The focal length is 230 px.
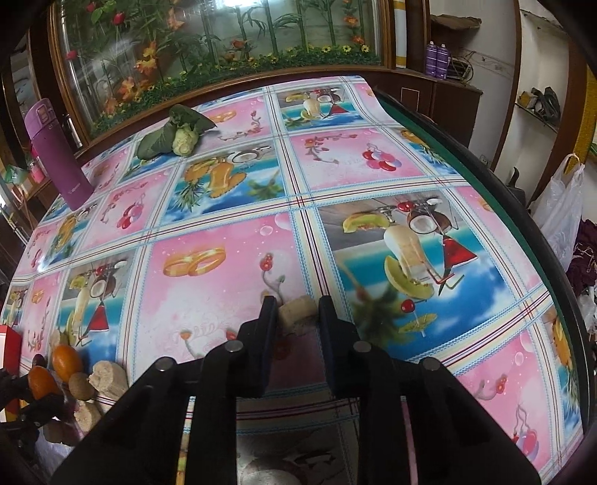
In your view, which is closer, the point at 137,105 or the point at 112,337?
the point at 112,337

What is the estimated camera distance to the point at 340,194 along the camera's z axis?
0.191 metres

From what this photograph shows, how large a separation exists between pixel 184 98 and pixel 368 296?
3.909ft

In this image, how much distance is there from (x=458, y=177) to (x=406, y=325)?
18.5 centimetres

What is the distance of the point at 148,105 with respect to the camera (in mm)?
859

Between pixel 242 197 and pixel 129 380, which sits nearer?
pixel 129 380

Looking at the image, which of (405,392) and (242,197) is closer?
(405,392)

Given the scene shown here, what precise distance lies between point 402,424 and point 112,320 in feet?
0.645

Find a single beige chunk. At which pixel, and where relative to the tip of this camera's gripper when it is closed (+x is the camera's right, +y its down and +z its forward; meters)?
[297,309], offset (0.000, -0.005, -0.016)

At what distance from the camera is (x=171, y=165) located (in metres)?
0.280

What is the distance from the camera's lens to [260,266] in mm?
152

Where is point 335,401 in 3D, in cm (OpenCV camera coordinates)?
(2.0, 7.8, 9.5)

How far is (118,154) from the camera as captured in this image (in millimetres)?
347

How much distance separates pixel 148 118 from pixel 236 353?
1.290 metres

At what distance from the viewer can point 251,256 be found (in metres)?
0.159

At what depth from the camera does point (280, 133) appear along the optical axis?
0.292m

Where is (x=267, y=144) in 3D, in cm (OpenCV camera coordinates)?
(-3.6, -13.1, 27.2)

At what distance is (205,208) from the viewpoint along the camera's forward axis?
0.658 ft
